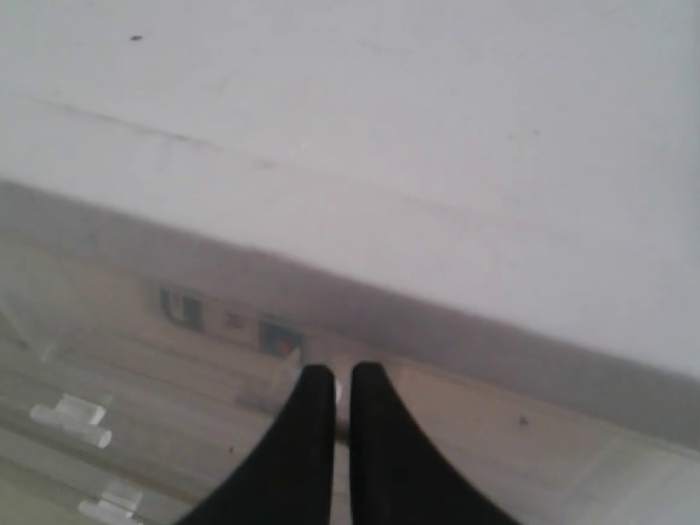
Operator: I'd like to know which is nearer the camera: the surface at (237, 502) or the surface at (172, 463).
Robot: The surface at (237, 502), I think.
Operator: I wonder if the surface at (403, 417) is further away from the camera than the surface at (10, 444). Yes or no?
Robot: no
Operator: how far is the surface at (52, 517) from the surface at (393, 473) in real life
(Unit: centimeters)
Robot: Approximately 26.7 centimeters.
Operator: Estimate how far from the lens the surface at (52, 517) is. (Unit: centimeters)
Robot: Maybe 28.4 centimeters.
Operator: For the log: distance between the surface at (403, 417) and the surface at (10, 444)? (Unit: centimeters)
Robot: Estimated: 28.0 centimeters.
